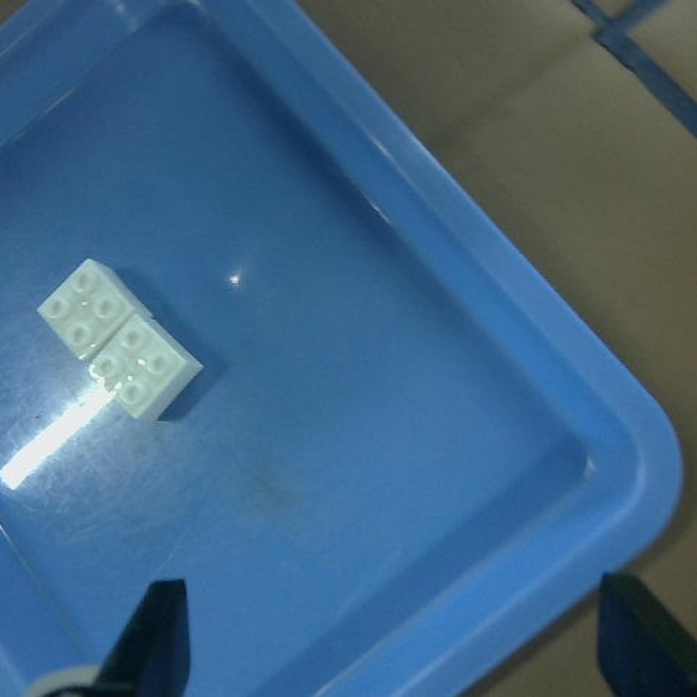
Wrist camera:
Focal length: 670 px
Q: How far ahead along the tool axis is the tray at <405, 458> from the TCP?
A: approximately 122 mm
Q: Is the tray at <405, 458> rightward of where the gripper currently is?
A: yes
